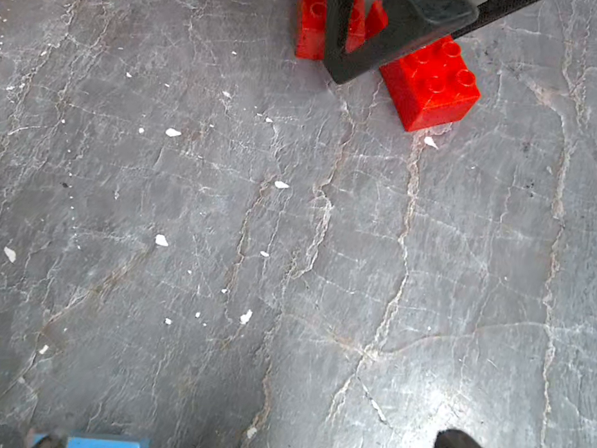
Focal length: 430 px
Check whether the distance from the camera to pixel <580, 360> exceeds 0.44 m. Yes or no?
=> No
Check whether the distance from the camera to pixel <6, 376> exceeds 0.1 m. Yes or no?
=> Yes
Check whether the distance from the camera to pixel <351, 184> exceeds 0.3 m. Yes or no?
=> No
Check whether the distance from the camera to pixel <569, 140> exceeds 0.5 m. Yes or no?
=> No
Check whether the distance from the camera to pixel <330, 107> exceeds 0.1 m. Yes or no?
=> Yes
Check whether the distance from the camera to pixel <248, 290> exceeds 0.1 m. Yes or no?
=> Yes
